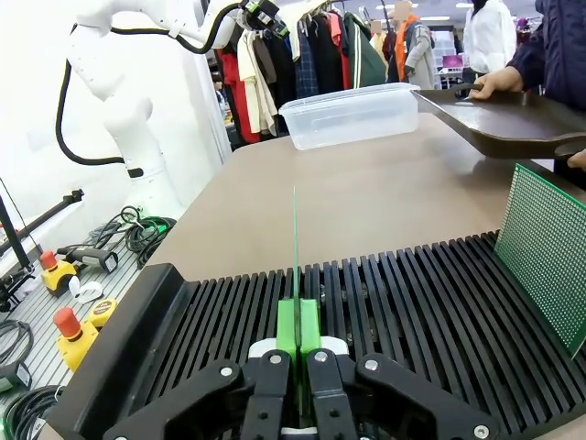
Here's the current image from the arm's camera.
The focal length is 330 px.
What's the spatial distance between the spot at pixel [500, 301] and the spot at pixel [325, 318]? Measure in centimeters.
about 12.1 centimetres

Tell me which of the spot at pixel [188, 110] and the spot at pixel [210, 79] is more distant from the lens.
the spot at pixel [210, 79]

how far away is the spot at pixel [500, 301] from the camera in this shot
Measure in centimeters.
about 18.6 centimetres

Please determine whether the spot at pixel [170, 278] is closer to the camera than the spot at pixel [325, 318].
no

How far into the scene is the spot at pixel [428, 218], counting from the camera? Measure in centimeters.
about 34.5 centimetres

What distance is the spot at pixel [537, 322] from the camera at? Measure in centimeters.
about 16.0 centimetres

